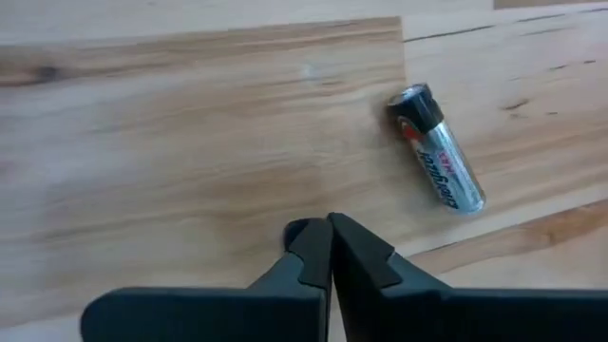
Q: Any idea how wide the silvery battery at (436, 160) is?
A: ~1.4 centimeters
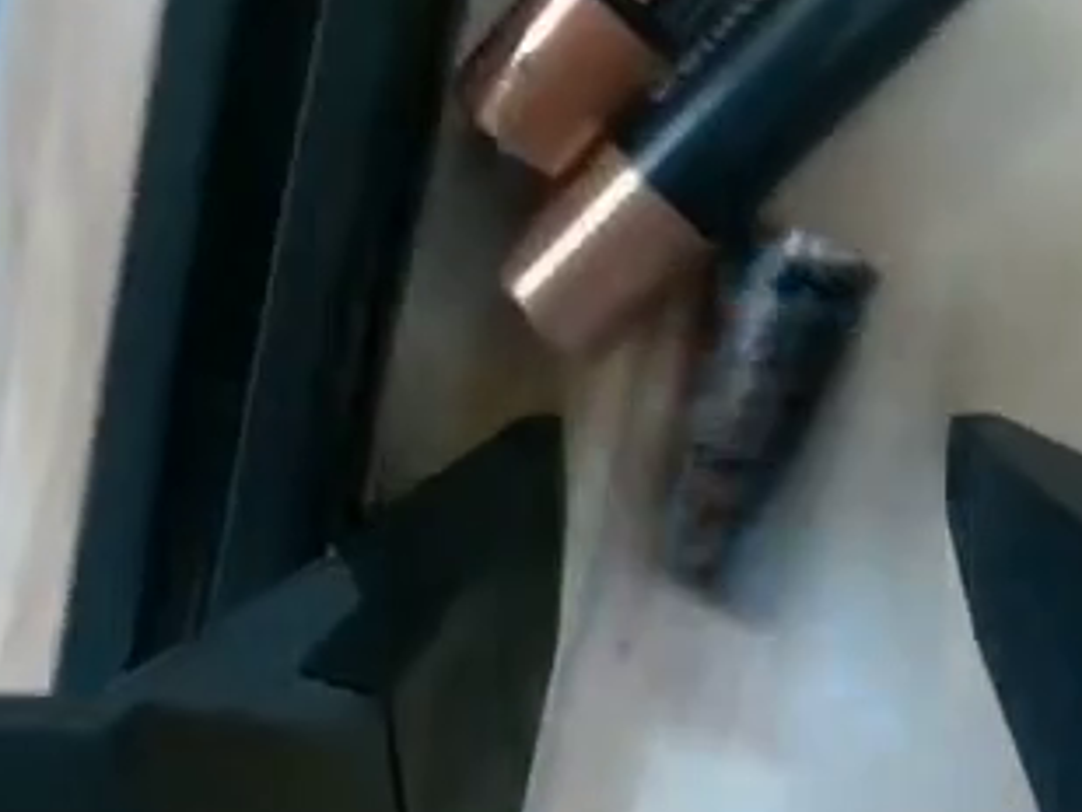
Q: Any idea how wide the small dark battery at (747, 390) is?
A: ~1.2 centimeters
